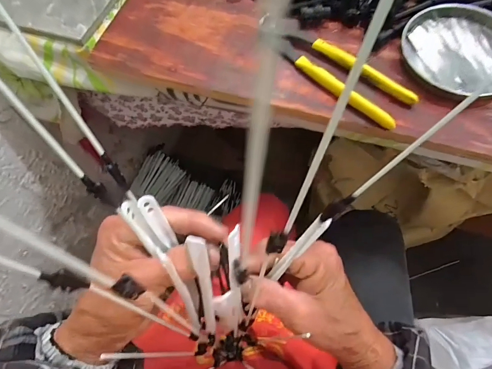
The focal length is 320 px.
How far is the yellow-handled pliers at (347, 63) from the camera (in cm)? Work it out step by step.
Edge pixels: (287, 23), (417, 102)
Physical size parallel to the image plane ~ 17.5 cm
Size in pixels = sqrt((417 - 287)**2 + (102 - 23)**2) = 152 px
Distance from the camera = focal length * physical size / size in pixels = 320 * 17.5 / 152 = 36.8 cm
